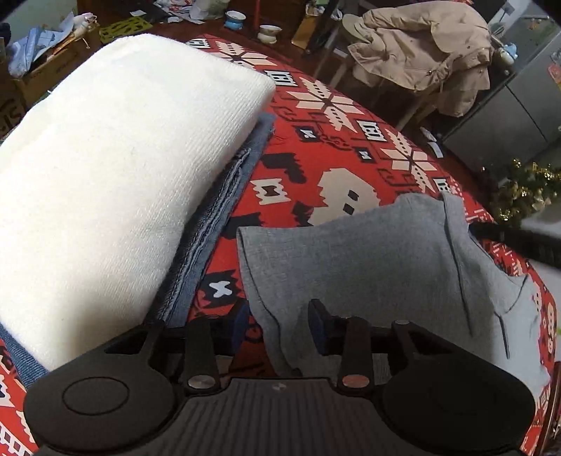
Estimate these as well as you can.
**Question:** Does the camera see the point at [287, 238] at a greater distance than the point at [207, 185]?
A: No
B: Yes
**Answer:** B: Yes

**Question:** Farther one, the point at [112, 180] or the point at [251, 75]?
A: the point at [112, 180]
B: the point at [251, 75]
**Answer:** B: the point at [251, 75]

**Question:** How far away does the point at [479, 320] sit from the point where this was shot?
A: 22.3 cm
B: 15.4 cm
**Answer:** A: 22.3 cm

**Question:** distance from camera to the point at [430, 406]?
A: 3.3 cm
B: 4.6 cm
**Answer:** B: 4.6 cm

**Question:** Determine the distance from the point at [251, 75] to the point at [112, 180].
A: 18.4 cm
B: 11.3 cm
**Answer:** B: 11.3 cm

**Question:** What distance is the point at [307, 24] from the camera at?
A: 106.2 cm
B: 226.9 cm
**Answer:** A: 106.2 cm

